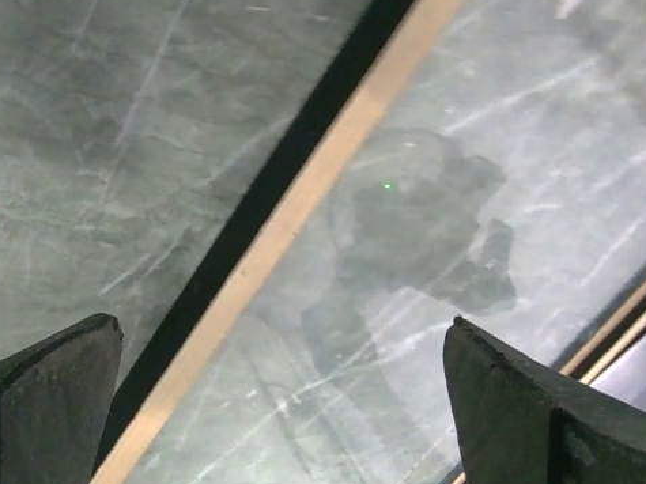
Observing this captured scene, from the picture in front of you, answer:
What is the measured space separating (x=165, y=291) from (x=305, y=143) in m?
0.08

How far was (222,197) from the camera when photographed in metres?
0.21

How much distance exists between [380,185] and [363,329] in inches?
3.44

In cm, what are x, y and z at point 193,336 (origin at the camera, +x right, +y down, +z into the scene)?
(-4.9, 3.6, 22.0)

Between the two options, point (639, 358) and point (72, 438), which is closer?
point (72, 438)

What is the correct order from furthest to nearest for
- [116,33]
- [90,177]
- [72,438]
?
[90,177] > [116,33] > [72,438]

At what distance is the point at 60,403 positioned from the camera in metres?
0.11

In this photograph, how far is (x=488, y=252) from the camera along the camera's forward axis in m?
0.31

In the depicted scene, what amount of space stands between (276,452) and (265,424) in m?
0.03

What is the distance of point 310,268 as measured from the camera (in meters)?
0.26

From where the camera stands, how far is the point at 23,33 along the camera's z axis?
6.02 inches

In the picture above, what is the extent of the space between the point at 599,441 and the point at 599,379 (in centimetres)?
46.5

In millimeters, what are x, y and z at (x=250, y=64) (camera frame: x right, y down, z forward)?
(-23, -57, 189)

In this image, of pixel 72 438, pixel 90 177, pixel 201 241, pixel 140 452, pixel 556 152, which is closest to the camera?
pixel 72 438

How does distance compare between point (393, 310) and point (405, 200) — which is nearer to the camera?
point (405, 200)

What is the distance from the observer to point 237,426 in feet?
0.99

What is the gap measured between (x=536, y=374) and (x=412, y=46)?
0.13 m

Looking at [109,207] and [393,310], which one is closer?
[109,207]

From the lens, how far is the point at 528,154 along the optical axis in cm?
28.0

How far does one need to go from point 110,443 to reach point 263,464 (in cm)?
11.3

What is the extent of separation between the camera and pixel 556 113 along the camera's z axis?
0.27 metres

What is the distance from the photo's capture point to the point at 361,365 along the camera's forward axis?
31.9 cm

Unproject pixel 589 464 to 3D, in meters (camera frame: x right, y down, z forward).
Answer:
(0.033, 0.028, 0.074)
